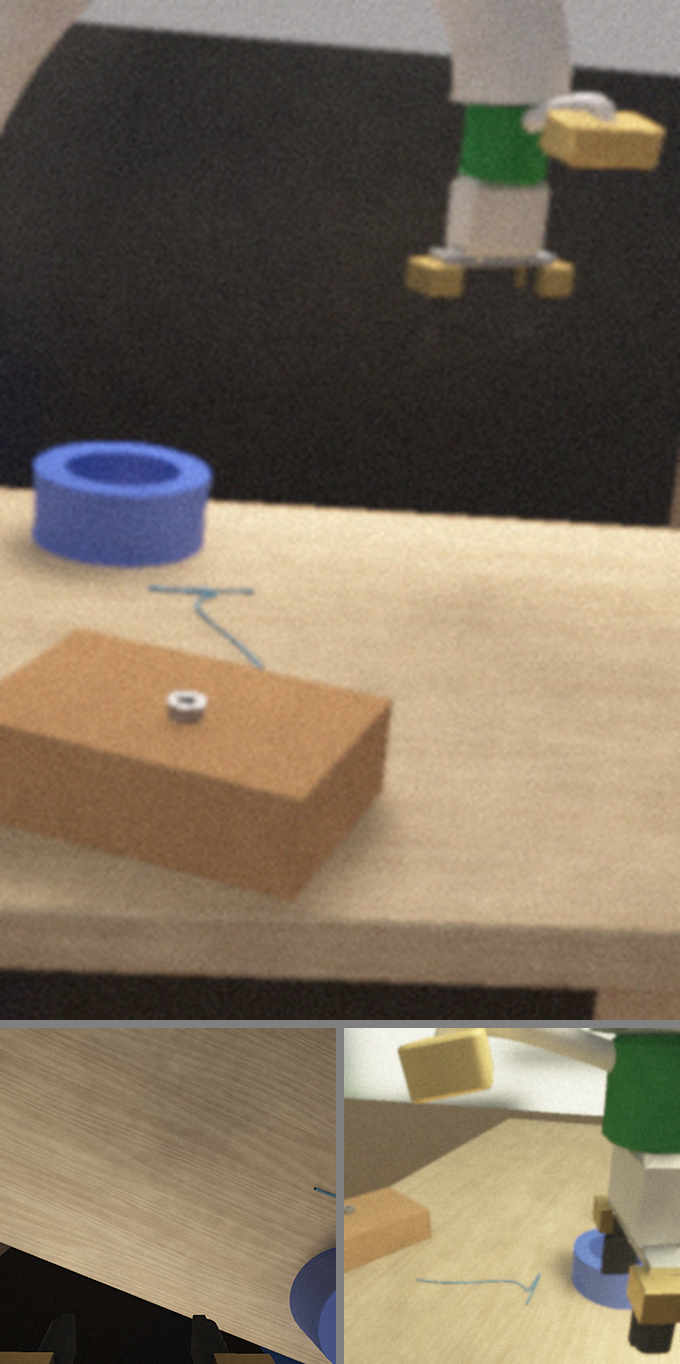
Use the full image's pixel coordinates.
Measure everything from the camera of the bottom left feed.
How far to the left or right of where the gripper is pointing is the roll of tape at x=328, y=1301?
Right: 17.3 cm.
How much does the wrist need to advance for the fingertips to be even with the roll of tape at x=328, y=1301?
9.8 cm.
